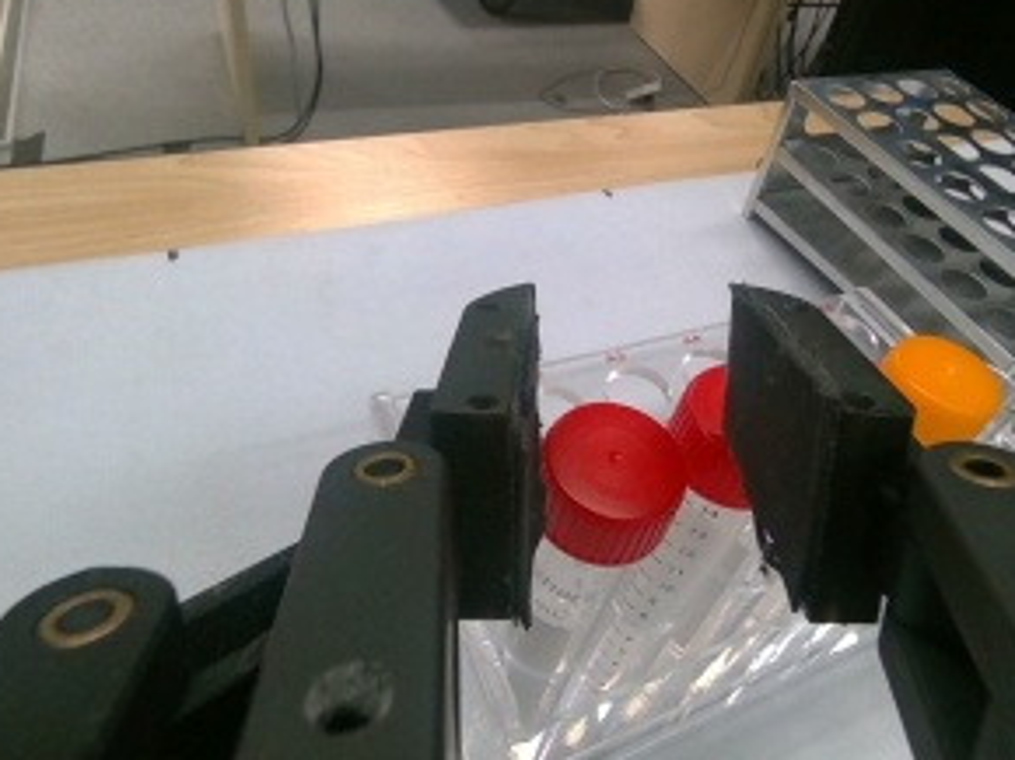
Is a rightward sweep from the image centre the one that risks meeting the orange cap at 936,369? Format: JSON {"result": "yes"}
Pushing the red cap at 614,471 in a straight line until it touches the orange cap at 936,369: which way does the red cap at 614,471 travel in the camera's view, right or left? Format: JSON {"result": "right"}
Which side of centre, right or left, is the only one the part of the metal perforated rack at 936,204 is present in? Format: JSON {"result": "right"}
